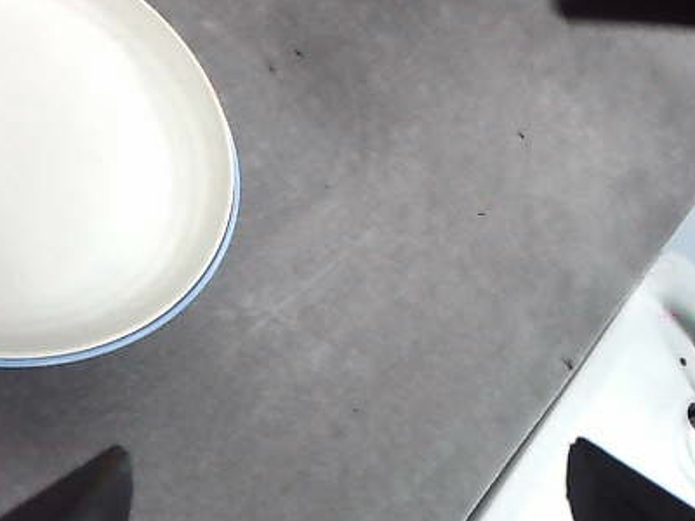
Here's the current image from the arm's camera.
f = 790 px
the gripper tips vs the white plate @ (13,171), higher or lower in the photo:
Lower.
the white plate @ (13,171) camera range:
0.315 meters.
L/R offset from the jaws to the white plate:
Left: 0.136 meters.
